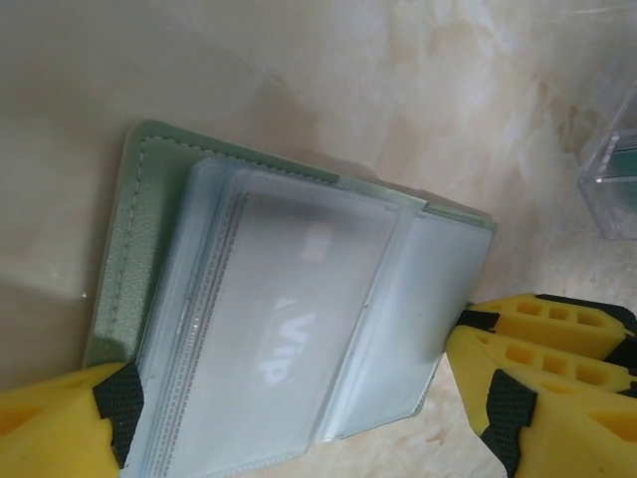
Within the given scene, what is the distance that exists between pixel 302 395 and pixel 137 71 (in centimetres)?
10.6

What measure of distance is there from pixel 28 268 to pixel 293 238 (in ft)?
0.19

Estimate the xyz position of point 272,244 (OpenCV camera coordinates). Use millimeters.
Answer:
(-10, 1, 101)

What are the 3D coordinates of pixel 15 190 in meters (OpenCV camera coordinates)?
(-0.057, -0.010, 0.074)

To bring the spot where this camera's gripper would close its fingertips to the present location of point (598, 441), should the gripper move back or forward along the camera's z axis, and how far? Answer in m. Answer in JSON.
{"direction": "back", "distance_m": 0.033}

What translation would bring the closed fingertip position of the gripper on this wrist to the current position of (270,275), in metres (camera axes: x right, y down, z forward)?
(-0.012, -0.026, 0.010)

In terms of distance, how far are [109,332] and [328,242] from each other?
0.199 feet

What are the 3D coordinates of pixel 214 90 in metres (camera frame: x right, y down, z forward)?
(-0.022, -0.035, 0.089)

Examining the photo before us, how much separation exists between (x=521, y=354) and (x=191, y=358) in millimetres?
126

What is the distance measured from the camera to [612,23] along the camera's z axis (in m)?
0.18

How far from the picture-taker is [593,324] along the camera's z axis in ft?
0.55

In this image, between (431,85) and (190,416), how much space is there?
12.6 cm

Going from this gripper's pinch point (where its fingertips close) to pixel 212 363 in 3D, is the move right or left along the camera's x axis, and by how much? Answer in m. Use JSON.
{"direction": "left", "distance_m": 0.027}

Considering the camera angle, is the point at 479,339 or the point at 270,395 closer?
the point at 270,395

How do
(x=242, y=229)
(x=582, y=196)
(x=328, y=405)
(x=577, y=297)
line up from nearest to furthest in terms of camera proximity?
(x=242, y=229) < (x=328, y=405) < (x=582, y=196) < (x=577, y=297)

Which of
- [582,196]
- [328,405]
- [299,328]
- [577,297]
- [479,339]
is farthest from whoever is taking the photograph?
[577,297]

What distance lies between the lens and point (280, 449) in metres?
0.14

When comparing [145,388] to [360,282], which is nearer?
[145,388]

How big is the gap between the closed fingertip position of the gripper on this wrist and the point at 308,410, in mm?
49

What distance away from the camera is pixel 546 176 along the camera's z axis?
200 mm

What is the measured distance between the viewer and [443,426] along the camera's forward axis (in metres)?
0.24

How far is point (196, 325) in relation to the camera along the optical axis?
98 mm

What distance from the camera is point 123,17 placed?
0.07m

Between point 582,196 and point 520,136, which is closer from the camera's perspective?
point 520,136

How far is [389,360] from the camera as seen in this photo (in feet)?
0.52

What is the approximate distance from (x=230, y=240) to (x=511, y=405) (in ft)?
0.24

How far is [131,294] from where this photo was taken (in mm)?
93
